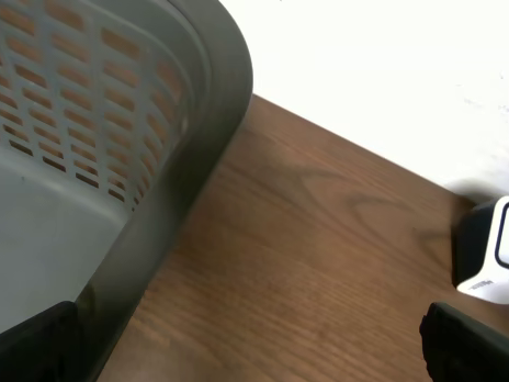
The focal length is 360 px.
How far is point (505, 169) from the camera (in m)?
0.48
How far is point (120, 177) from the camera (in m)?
0.33
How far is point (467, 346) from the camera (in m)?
0.07
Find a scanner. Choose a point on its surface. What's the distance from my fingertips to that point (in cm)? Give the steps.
Where the fingertips would meet: at (243, 324), depth: about 9.5 cm
Scanner: at (506, 248), depth: about 43.5 cm
Ahead = object depth - fingertip depth = 43.5 - 9.5 = 34.0 cm
Right of the fingertips: about 32.0 cm
Down from the fingertips: about 2.9 cm
Straight-line distance = sqrt(ahead^2 + right^2 + down^2) = sqrt(34.0^2 + 32.0^2 + 2.9^2) = 46.8 cm
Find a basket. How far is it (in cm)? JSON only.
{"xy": [25, 165], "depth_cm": 37.4}
